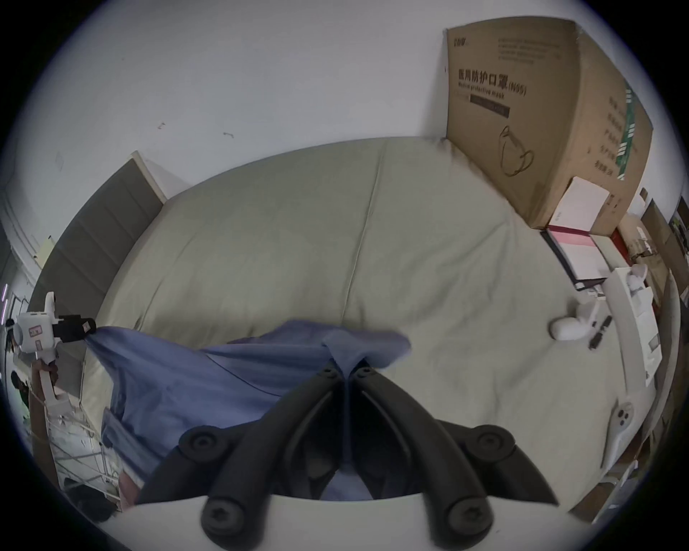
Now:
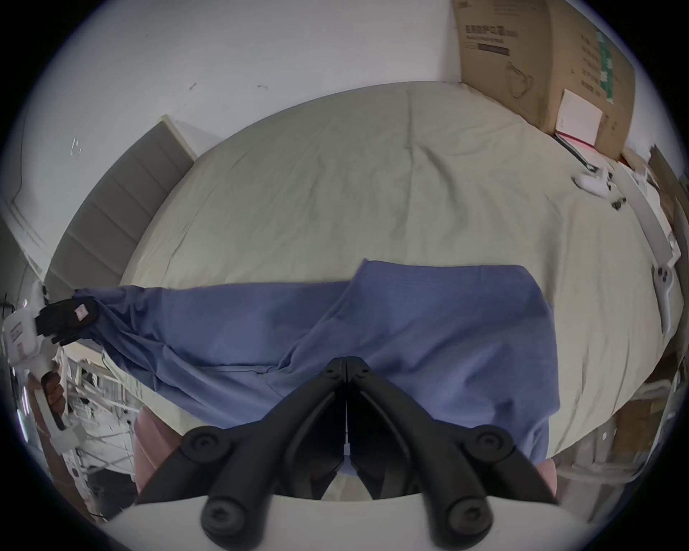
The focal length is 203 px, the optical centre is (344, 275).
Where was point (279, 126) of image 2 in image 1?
[235, 195]
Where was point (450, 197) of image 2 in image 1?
hidden
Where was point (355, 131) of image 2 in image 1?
[297, 246]
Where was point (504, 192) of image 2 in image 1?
[438, 393]
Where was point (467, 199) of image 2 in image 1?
hidden
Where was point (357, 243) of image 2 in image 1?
hidden
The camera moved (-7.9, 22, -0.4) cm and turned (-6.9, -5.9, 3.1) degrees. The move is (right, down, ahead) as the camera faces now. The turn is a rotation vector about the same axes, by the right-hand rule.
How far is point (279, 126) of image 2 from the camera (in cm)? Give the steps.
Match in image 1: (235, 195)
Lens distortion: too large to triangulate
Depth: about 57.1 cm
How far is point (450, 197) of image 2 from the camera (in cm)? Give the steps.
Match in image 1: hidden, so can't triangulate
Depth: about 22.2 cm
